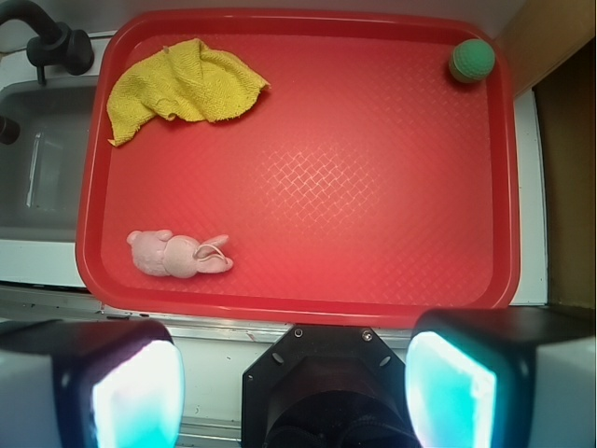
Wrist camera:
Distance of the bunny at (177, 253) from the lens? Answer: I'd estimate 263 mm.
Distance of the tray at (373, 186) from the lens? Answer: I'd estimate 293 mm.
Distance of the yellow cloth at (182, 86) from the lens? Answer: I'd estimate 291 mm.
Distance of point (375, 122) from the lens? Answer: I'd estimate 297 mm.
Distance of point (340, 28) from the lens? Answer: I'd estimate 302 mm.
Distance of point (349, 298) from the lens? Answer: I'd estimate 285 mm.
